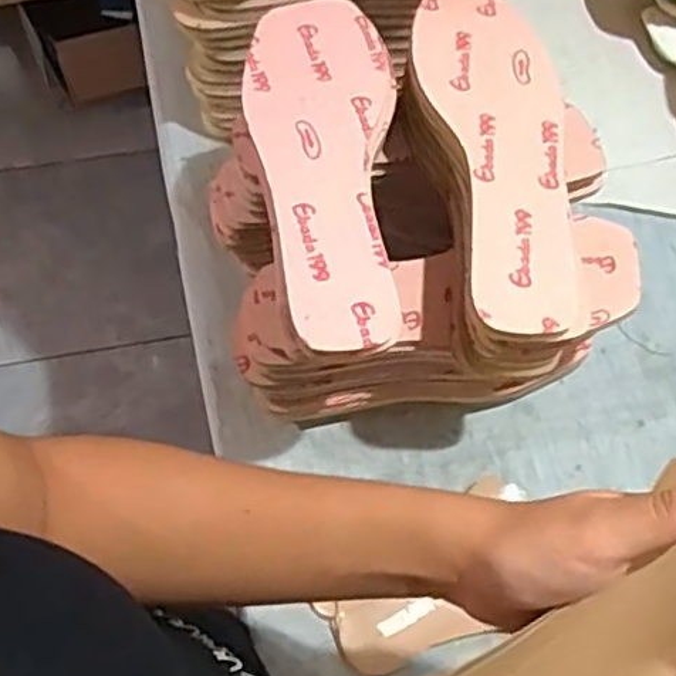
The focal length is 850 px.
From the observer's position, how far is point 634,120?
74.7 cm

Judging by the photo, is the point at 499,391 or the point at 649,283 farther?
the point at 649,283

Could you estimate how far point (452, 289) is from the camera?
0.522 metres

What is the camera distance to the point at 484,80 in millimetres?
513

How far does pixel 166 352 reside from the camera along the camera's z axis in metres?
1.473

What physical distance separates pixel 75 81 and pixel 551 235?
139.5 cm

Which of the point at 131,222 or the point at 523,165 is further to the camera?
the point at 131,222

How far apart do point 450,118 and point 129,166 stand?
1.240 meters

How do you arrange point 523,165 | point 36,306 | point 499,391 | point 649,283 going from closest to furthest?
point 523,165 < point 499,391 < point 649,283 < point 36,306

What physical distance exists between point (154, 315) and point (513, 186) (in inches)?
43.78

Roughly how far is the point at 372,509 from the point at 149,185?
1.381m

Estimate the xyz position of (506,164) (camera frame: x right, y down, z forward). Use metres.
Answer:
(0.096, -0.100, 0.488)

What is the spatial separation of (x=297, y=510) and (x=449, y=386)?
0.855 ft

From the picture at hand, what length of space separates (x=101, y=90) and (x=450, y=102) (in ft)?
4.269

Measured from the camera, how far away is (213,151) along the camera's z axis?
2.306ft

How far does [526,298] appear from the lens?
455mm

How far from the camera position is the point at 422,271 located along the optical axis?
0.525m

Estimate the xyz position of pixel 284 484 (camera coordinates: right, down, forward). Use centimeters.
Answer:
(-2.2, 6.0, 34.8)

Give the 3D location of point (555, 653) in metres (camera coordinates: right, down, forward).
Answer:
(0.081, 0.118, 0.315)

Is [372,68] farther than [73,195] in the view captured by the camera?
No

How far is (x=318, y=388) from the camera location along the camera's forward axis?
551 mm

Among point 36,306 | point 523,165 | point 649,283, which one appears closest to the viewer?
point 523,165

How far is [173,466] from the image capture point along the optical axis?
1.195 ft
